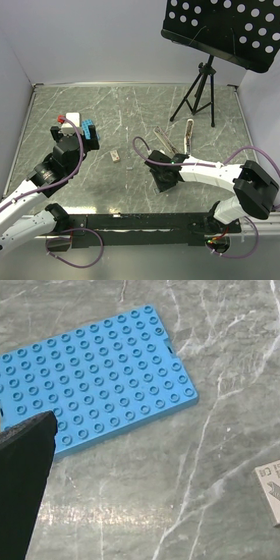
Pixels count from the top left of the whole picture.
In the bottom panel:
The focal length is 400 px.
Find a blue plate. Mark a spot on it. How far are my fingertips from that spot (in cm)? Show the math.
Where the fingertips would meet: at (171, 424), depth ≈ 14.9 cm
Blue plate: at (95, 378), depth ≈ 41.1 cm
Ahead = object depth − fingertip depth = 41.1 − 14.9 = 26.2 cm
Right of the fingertips ≈ -8.9 cm
Down from the fingertips ≈ -1.7 cm
Straight-line distance = √(ahead² + right² + down²) = √(26.2² + (-8.9)² + (-1.7)²) = 27.7 cm
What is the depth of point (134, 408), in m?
0.400
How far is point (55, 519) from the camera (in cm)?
36.7
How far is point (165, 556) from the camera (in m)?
0.355
